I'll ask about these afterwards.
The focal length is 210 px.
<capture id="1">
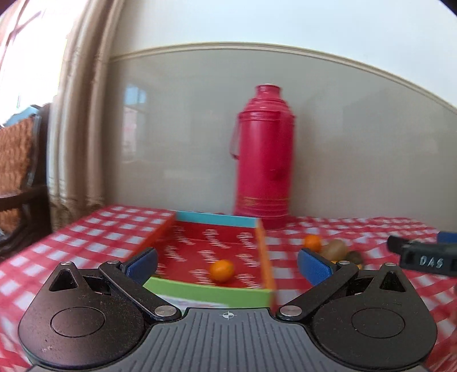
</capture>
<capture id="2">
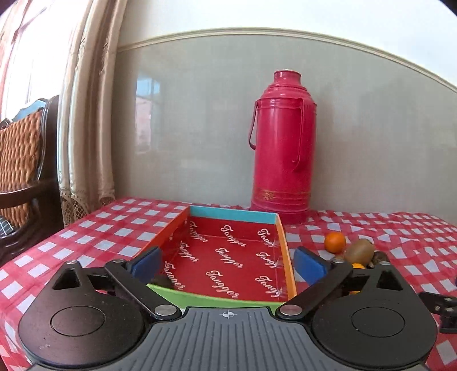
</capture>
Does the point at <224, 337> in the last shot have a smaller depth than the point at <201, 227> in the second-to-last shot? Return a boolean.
true
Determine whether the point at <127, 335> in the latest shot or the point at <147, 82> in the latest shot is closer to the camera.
the point at <127, 335> in the latest shot
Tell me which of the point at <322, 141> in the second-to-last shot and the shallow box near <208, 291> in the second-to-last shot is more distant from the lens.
the point at <322, 141> in the second-to-last shot
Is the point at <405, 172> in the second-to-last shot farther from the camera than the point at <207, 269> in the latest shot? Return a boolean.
true
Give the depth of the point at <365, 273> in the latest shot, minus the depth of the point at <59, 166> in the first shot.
-426 mm
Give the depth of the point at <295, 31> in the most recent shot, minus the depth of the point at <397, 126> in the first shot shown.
-84 mm
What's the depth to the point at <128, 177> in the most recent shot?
approximately 662 mm
